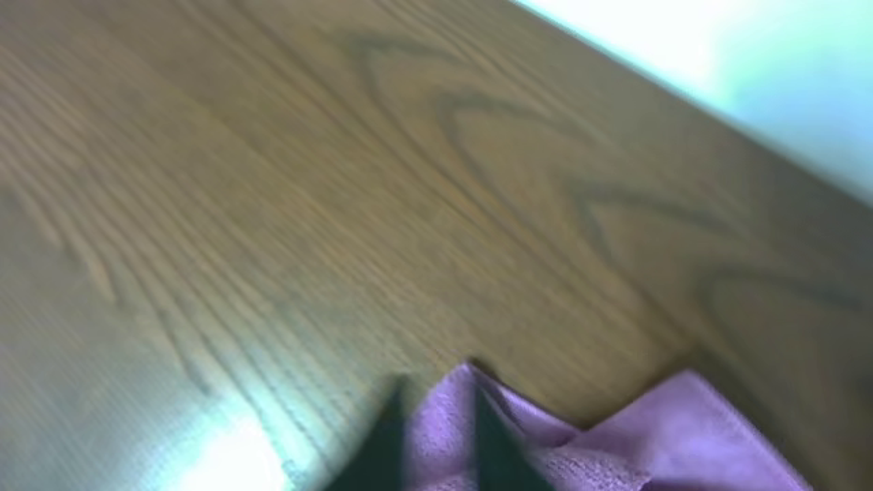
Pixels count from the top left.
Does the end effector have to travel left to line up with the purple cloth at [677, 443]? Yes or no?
no

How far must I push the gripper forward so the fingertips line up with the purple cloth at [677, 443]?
0.099 m

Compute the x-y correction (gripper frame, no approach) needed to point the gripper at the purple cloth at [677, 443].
right 0.131 m, down 0.124 m

